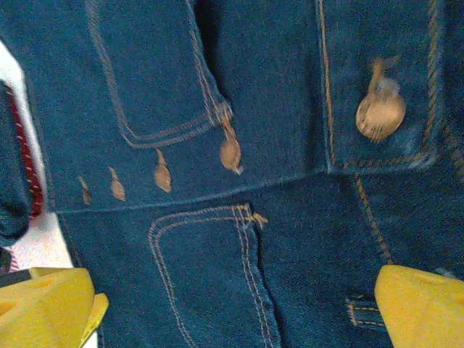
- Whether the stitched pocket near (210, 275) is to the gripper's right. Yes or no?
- no
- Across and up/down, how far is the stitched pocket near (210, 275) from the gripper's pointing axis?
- 15 mm to the left, 90 mm down
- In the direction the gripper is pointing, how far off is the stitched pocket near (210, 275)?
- approximately 90 mm
